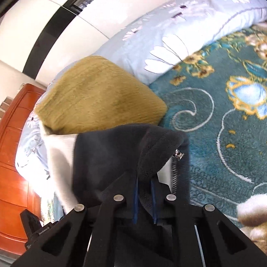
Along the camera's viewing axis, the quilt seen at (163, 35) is 215 mm out.
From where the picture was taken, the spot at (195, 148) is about 148 mm away.
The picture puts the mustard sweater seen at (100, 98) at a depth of 206 mm.
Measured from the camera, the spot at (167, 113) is 203 mm away.
